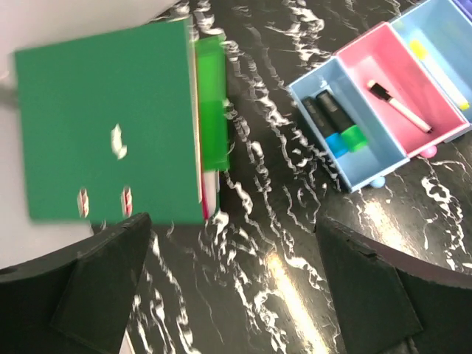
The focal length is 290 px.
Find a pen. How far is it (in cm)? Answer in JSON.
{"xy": [377, 90], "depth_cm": 41.6}
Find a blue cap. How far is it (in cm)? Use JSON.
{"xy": [335, 141], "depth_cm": 41.9}
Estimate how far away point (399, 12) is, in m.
0.438
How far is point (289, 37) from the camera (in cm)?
48.1
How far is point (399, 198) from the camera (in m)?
0.406
